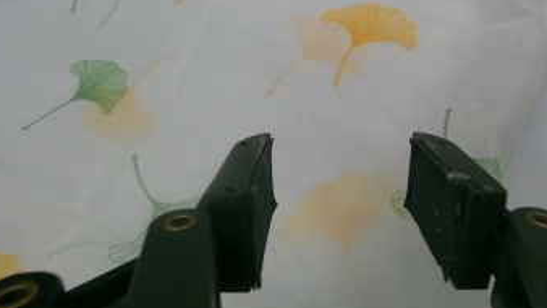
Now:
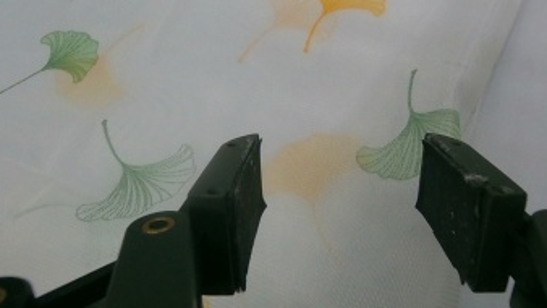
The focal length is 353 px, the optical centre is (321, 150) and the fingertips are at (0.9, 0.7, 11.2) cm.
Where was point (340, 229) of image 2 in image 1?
[376, 276]
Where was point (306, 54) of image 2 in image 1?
[336, 89]
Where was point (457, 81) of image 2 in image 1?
[495, 122]
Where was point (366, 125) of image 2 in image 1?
[400, 167]
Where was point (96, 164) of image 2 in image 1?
[127, 201]
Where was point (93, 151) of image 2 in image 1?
[123, 187]
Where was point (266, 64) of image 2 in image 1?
[295, 98]
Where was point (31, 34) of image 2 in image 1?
[60, 63]
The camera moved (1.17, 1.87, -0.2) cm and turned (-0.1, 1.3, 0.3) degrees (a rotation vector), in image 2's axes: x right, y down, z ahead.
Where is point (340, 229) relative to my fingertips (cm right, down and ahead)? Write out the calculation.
In image 1: (376, 276)
Lens distortion: small
Without the rotation = (376, 276) rotated by (0.1, -1.3, -0.3) degrees = (368, 275)
Disparity in y = 275 - 229 = 46 px
Pixels from centre = 275 - 150 = 125 px
Depth = (focal length * move down - pixels from centre * move ahead) / disparity = (353 * 1.87 - 125 * (-0.2)) / 46 = (660.11 - (-25)) / 46 = 685.11 / 46 = 14.9 cm
Right of the camera = (x - centre x) * depth / focal length = (340 - 321) * 14.9 / 353 = 0.8 cm
Down from the camera = (y - centre y) * depth / focal length = (229 - 150) * 14.9 / 353 = 3.3 cm
From the fingertips = (right, down, depth) - fingertips = (0.8, 3.3, 14.9) - (0.9, 0.7, 11.2) = (-0.1, 2.6, 3.7) cm
Is that point where the fingertips would close? no
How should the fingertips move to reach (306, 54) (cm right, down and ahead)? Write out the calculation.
In image 1: (336, 89)
Lens distortion: small
Without the rotation = (336, 89) rotated by (0.1, -1.3, -0.3) degrees = (328, 88)
Disparity in y = 88 - 54 = 34 px
Pixels from centre = 88 - 150 = -62 px
Depth = (focal length * move down - pixels from centre * move ahead) / disparity = (353 * 1.87 - (-62) * (-0.2)) / 34 = (660.11 - 12.4) / 34 = 647.71 / 34 = 19.1 cm
Right of the camera = (x - centre x) * depth / focal length = (306 - 321) * 19.1 / 353 = -0.8 cm
Down from the camera = (y - centre y) * depth / focal length = (54 - 150) * 19.1 / 353 = -5.2 cm
From the fingertips = (right, down, depth) - fingertips = (-0.8, -5.2, 19.1) - (0.9, 0.7, 11.2) = (-1.7, -5.9, 7.9) cm
Is that point where the fingertips would close? no
